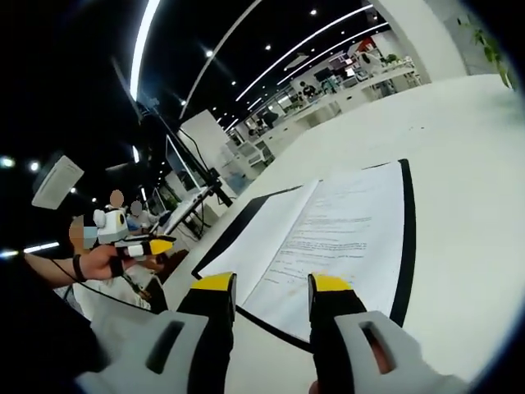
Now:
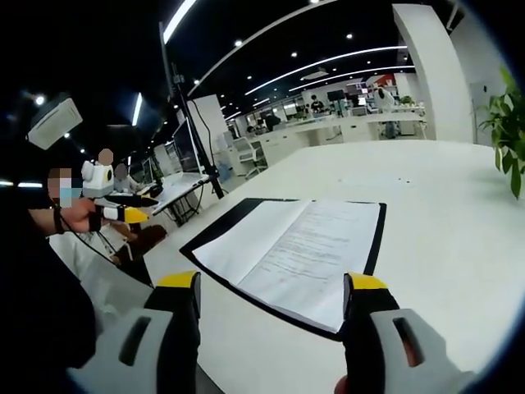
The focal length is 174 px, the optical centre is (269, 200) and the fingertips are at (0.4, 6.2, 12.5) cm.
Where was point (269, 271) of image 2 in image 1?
[277, 282]
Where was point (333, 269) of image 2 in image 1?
[356, 265]
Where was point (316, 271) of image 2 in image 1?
[333, 272]
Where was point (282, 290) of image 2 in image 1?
[292, 306]
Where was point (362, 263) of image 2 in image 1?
[398, 240]
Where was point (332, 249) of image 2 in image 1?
[351, 236]
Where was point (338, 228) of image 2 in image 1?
[354, 205]
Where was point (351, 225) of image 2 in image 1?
[369, 196]
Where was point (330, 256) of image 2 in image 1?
[350, 246]
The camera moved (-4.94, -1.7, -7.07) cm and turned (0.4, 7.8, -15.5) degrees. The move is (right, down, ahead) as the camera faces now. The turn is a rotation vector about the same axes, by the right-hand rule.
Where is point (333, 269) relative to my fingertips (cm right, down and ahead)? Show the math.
In image 1: (356, 265)
Lens distortion: noticeable, but triangulation still works here
Corrected for the turn = (356, 265) rotated by (-0.4, -7.8, 15.5) degrees = (309, 280)
Disparity in x = 309 - 333 = -24 px
Pixels from centre = 309 - 269 = 40 px
Depth = (focal length × move right - pixels from centre × move ahead) / disparity = (174 × (-4.94) - 40 × (-7.07)) / (-24) = (-859.56 - (-282.8)) / (-24) = -576.76 / (-24) = 24.0 cm
Right of the camera ≈ 9.9 cm
Down from the camera ≈ 10.6 cm
From the fingertips = (right, down, depth) - fingertips = (9.9, 10.6, 24.0) - (0.4, 6.2, 12.5) = (9.5, 4.4, 11.5) cm
Would closing now pinch that exact spot? no
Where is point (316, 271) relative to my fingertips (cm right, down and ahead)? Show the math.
In image 1: (333, 272)
Lens distortion: noticeable, but triangulation still works here
Corrected for the turn = (333, 272) rotated by (-0.4, -7.8, 15.5) degrees = (287, 282)
Disparity in x = 287 - 316 = -29 px
Pixels from centre = 287 - 269 = 18 px
Depth = (focal length × move right - pixels from centre × move ahead) / disparity = (174 × (-4.94) - 18 × (-7.07)) / (-29) = (-859.56 - (-127.26)) / (-29) = -732.3 / (-29) = 25.3 cm
Right of the camera ≈ 7.4 cm
Down from the camera ≈ 11.2 cm
From the fingertips = (right, down, depth) - fingertips = (7.4, 11.2, 25.3) - (0.4, 6.2, 12.5) = (7.0, 5.0, 12.8) cm
Would closing now pinch that exact spot? no
